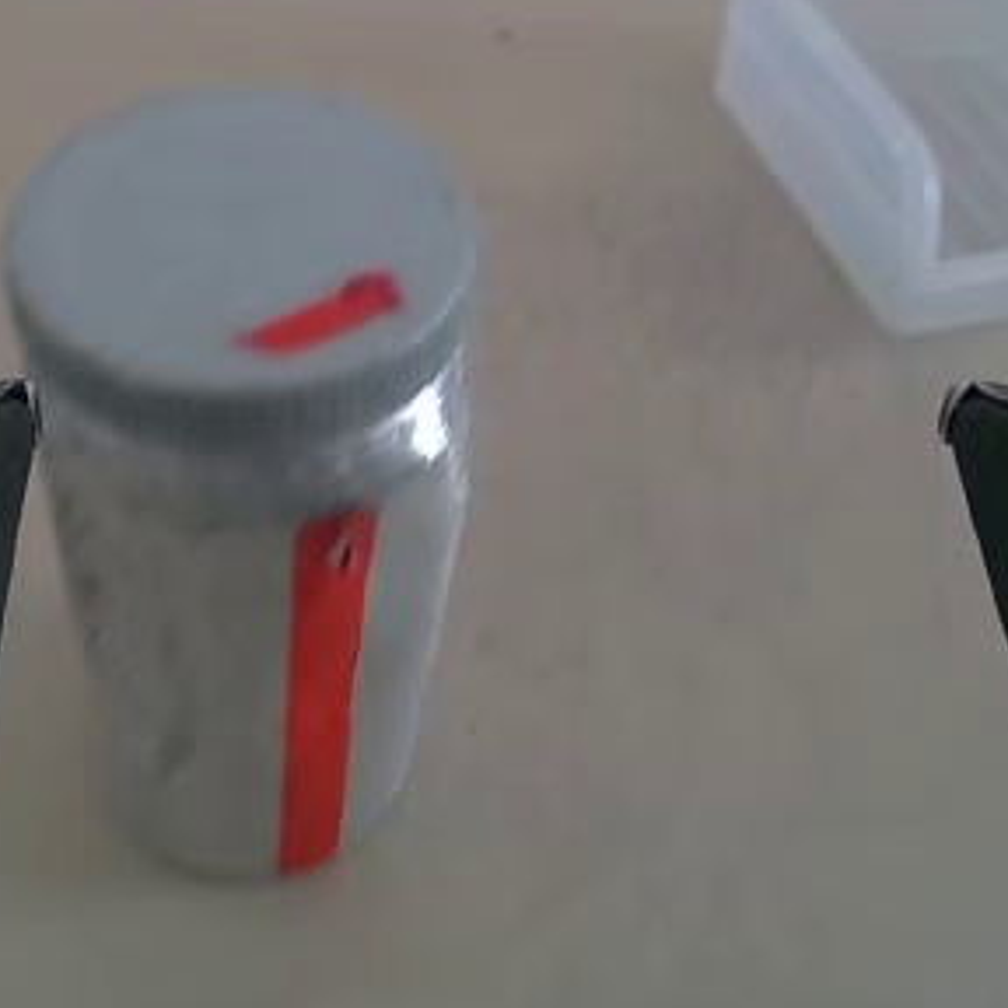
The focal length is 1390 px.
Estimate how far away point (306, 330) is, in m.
0.13
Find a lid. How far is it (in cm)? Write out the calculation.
Position in the image: (243, 260)
Edge pixels: (5, 264), (474, 264)
Span in pixels = 474 − 5 = 469 px
Actual span ≈ 4.6 cm
Depth = focal length × actual span / span in pixels = 1390 × 4.6 / 469 = 13.6 cm
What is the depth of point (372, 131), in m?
0.15
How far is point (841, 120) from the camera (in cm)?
27.7
